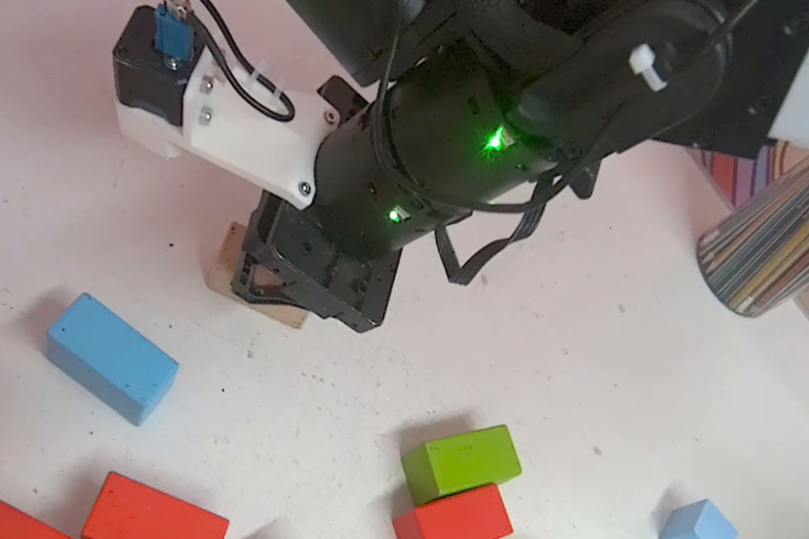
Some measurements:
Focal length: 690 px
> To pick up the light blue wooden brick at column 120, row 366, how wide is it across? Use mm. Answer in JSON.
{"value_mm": 36}
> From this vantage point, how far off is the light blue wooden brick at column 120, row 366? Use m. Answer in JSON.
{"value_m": 0.34}
